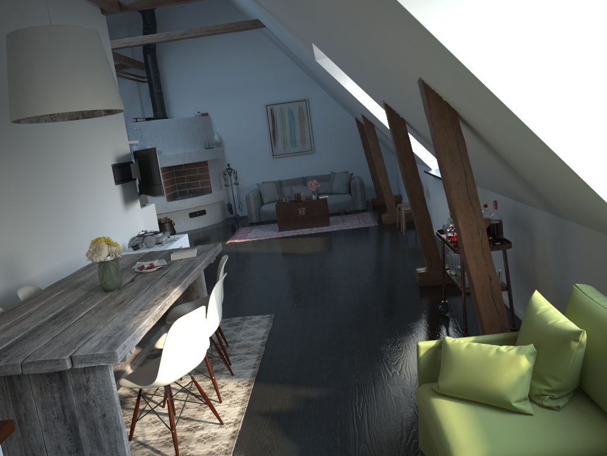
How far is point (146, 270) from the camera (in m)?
4.003
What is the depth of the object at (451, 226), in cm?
396.8
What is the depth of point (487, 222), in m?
3.875
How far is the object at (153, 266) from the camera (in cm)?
401.5
